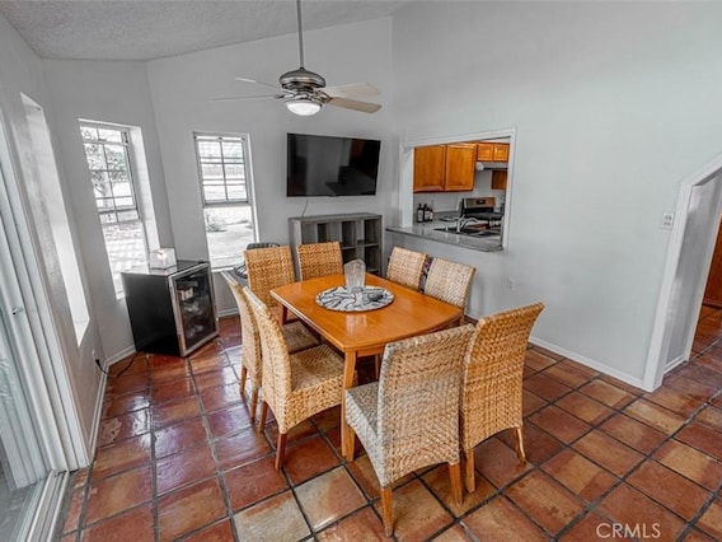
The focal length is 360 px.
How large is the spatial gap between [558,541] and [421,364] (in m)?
1.04

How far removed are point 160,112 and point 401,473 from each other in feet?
11.8

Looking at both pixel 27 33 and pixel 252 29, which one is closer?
pixel 27 33

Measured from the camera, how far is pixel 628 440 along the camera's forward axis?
6.91 ft

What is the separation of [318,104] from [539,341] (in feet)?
9.09

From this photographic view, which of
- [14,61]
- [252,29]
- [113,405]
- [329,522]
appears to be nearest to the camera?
[329,522]

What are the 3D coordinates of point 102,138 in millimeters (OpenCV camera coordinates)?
(-2143, -1106, 3126)

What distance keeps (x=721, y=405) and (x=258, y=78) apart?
481 centimetres

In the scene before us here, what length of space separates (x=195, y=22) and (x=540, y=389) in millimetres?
3622

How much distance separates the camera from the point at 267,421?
2419 mm

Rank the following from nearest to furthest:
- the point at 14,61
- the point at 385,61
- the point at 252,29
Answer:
the point at 14,61
the point at 252,29
the point at 385,61

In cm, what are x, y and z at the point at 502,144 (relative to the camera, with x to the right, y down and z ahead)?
(219, -195, 549)

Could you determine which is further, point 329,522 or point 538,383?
point 538,383

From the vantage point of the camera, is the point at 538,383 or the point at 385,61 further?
the point at 385,61

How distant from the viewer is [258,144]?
398cm

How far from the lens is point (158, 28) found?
8.23 feet

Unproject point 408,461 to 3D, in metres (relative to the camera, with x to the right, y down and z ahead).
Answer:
(0.21, 0.84, 1.60)

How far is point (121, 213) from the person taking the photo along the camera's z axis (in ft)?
10.8

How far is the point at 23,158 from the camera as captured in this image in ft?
6.27

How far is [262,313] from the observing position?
1783mm

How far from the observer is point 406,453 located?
1.58 metres

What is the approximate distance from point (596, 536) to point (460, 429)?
0.72m

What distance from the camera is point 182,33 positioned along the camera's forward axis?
2772 millimetres
